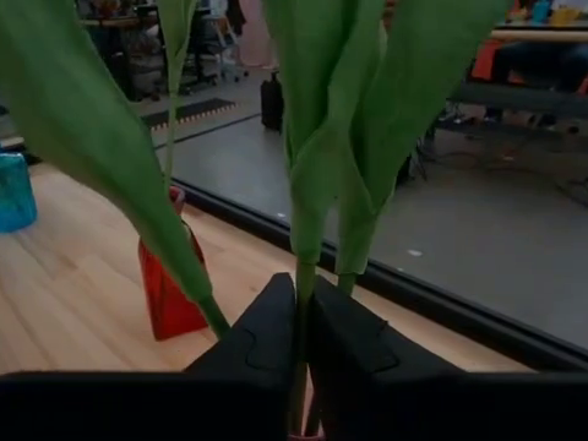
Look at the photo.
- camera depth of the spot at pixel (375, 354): 6 centimetres
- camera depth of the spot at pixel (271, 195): 237 centimetres
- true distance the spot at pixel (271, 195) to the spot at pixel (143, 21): 345 centimetres
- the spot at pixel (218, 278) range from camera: 37 centimetres
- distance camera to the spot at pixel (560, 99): 225 centimetres
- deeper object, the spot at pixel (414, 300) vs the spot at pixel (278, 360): the spot at pixel (414, 300)
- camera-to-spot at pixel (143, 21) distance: 451 centimetres
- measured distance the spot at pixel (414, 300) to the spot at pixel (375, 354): 29 centimetres
